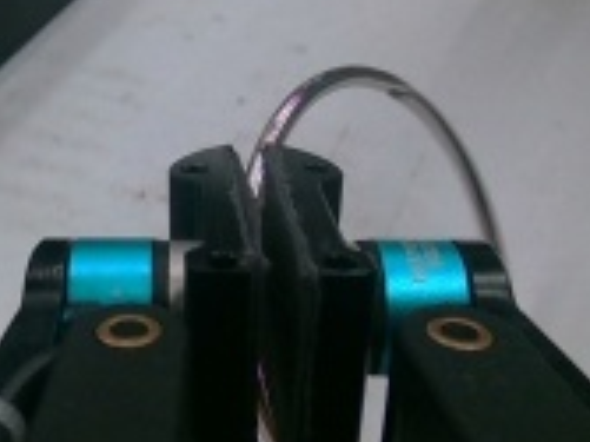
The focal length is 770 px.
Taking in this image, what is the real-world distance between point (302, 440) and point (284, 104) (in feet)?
0.490

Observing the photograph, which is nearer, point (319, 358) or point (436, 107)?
point (319, 358)

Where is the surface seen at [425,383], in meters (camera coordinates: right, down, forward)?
(0.011, 0.014, 0.069)

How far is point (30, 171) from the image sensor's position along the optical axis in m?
0.210

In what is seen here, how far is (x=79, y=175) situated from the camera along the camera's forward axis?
0.689 feet

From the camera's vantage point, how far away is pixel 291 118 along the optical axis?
0.218 m

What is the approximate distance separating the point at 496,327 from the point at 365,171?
0.141m

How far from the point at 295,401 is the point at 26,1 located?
0.663 feet

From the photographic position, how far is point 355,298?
82mm

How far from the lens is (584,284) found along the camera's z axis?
7.65 inches

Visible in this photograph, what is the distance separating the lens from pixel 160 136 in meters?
0.223

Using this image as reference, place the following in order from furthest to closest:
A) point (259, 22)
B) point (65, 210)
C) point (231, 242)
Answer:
point (259, 22), point (65, 210), point (231, 242)

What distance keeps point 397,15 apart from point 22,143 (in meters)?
0.133

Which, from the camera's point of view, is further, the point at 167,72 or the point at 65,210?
the point at 167,72

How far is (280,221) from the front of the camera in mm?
95

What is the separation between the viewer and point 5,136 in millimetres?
220

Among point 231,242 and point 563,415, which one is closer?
point 563,415

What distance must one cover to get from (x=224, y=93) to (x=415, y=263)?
0.158m

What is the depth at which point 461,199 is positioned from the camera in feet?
0.692

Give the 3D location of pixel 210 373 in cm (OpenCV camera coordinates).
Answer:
(-0.9, 1.7, 8.4)

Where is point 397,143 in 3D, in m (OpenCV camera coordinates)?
(0.028, -0.022, 0.225)

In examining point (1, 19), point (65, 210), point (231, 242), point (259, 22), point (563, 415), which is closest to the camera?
point (563, 415)

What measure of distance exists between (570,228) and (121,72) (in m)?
0.139
